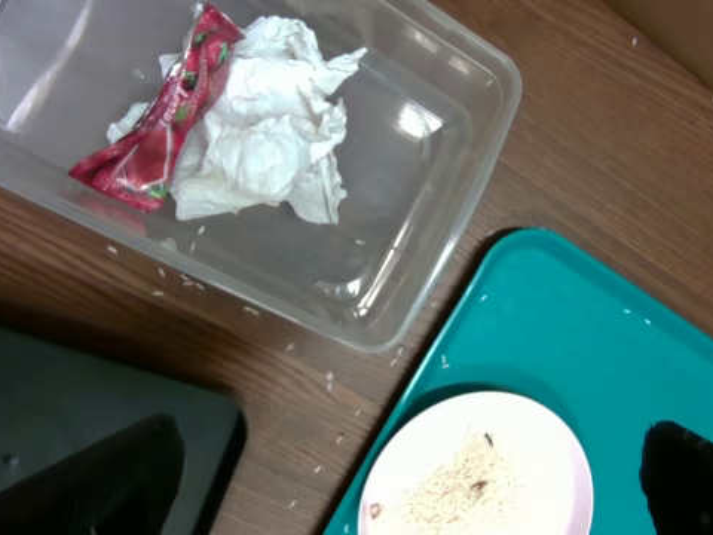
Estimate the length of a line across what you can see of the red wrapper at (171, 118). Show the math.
Actual size ≈ 12.9 cm
Edge pixels: (109, 195), (241, 33)
Apparent size = sqrt((241 - 109)^2 + (195 - 33)^2) = 209 px
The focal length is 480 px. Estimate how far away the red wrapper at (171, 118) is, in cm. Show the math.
Depth = focal length * actual size / apparent size = 480 * 12.9 / 209 = 29.6 cm
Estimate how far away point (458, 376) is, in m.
0.378
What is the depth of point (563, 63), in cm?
39.5
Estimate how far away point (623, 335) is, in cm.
41.0
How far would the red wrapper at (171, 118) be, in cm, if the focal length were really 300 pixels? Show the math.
Depth = focal length * actual size / apparent size = 300 * 12.9 / 209 = 18.5 cm
